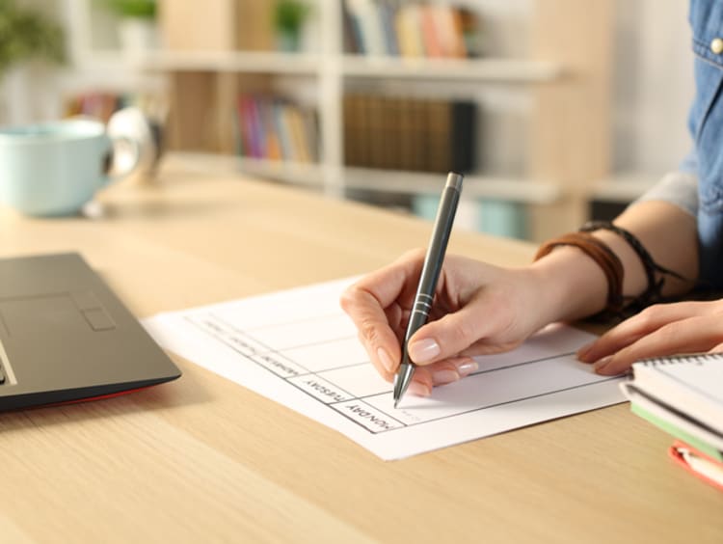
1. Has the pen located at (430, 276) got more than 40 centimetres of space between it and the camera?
yep
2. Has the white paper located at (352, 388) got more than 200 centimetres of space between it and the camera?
nope
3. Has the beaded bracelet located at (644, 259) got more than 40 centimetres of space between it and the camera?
yep
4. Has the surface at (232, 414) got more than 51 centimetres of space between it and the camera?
yep
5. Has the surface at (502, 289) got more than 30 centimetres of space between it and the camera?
yep
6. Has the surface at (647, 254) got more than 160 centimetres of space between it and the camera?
nope
